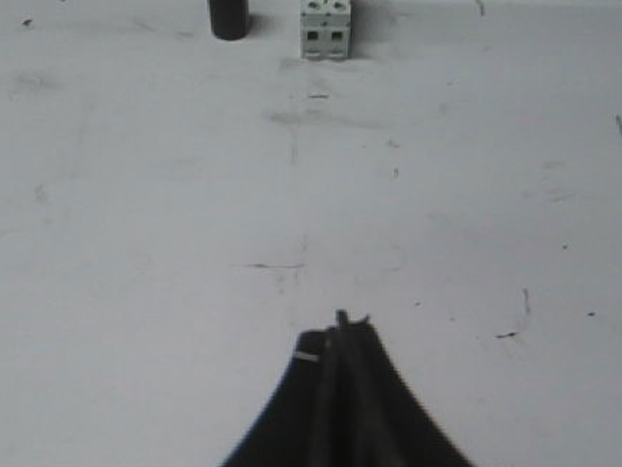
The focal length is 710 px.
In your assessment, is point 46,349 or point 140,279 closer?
point 46,349

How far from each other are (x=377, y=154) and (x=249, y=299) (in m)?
0.136

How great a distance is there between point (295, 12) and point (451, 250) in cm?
24.9

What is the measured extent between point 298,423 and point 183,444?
0.936ft

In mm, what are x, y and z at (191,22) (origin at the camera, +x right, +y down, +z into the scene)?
(-93, -165, 546)

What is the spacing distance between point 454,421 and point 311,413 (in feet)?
0.950

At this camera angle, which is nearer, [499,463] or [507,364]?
[499,463]

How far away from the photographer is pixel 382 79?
508 mm

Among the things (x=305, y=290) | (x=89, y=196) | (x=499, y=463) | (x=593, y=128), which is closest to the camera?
(x=499, y=463)

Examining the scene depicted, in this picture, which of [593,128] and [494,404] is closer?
[494,404]

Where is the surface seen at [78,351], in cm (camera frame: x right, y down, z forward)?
(-12.2, 6.1, 38.1)

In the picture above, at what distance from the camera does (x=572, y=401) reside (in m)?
0.364

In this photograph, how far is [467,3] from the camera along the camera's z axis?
0.560 metres

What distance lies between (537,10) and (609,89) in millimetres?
98

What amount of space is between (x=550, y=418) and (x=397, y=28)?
1.036 feet

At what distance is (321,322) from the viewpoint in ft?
1.284

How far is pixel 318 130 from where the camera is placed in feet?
1.571

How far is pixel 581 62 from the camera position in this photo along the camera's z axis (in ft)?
1.702

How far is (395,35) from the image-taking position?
0.537m

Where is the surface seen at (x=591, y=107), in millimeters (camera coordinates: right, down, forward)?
(197, -89, 491)

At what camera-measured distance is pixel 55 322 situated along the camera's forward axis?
39.1 centimetres

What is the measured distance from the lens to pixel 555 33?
0.539 metres

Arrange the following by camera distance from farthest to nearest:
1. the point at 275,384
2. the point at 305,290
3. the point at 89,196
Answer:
1. the point at 89,196
2. the point at 305,290
3. the point at 275,384
